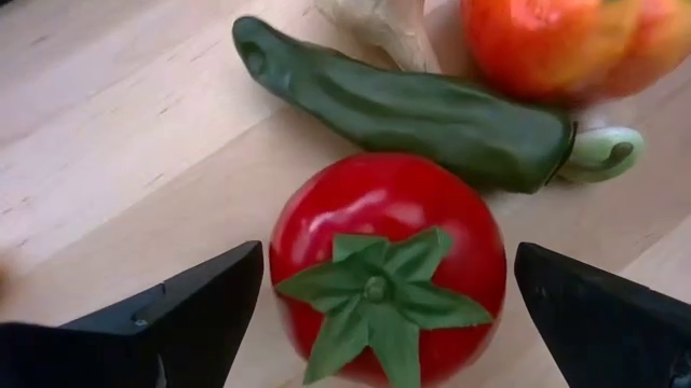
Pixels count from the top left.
<question>Determine whether the dark green pepper at (405, 108) or the tomato at (385, 262) is closer to the gripper's fingertip. Reply in plain English.</question>
<answer>closer: the tomato</answer>
<question>Depth to the orange pepper at (556, 43), please. Reply in plain English.</question>
<answer>Roughly 0.103m from the viewpoint.</answer>
<question>In the wrist view, how should the gripper be shifted to sit in line with the orange pepper at (556, 43)? Reply in plain English.</question>
<answer>0.052m to the right and 0.063m up should do it.</answer>
